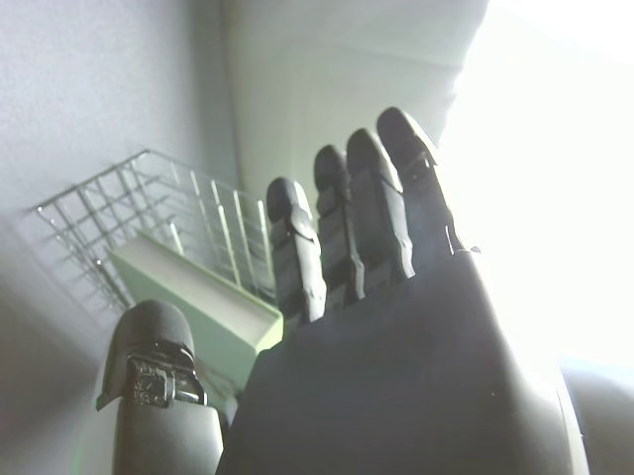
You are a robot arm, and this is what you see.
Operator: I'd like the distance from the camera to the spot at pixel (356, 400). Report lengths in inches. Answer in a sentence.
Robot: From the viewpoint of this photo, the spot at pixel (356, 400) is 2.8 inches away.
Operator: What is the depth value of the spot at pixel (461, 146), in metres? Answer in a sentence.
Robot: From the viewpoint of this photo, the spot at pixel (461, 146) is 0.362 metres away.
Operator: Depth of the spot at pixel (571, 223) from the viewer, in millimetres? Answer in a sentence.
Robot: The range from the camera to the spot at pixel (571, 223) is 380 millimetres.
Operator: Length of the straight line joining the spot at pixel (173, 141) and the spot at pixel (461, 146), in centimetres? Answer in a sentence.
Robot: As the crow flies, the spot at pixel (173, 141) to the spot at pixel (461, 146) is 32.0 centimetres.
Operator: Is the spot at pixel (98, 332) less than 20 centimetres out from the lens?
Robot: no
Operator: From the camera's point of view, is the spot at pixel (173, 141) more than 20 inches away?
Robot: no
